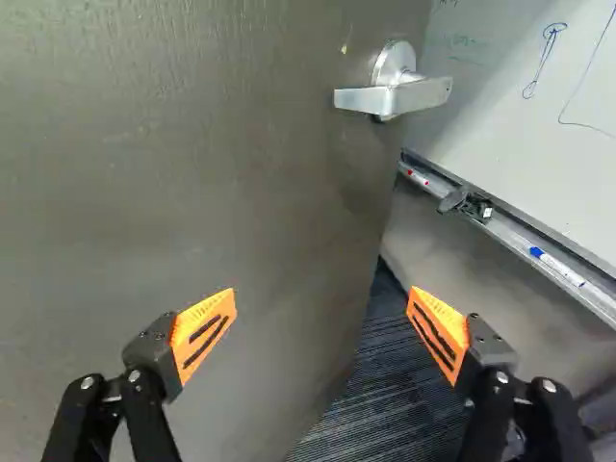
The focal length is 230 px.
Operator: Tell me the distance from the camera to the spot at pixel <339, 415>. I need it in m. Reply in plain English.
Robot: Measured from the camera, the spot at pixel <339, 415> is 0.835 metres away.
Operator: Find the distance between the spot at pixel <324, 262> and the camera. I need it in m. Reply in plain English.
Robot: The depth of the spot at pixel <324, 262> is 0.396 metres.
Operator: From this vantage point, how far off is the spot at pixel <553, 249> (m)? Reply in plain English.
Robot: Judging by eye, the spot at pixel <553, 249> is 0.538 metres from the camera.
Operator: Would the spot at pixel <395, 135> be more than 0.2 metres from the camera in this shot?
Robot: yes
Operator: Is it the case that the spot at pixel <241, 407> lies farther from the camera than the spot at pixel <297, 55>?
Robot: yes
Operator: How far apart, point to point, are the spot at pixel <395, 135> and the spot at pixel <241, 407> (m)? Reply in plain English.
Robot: The spot at pixel <395, 135> and the spot at pixel <241, 407> sit about 0.551 metres from each other.
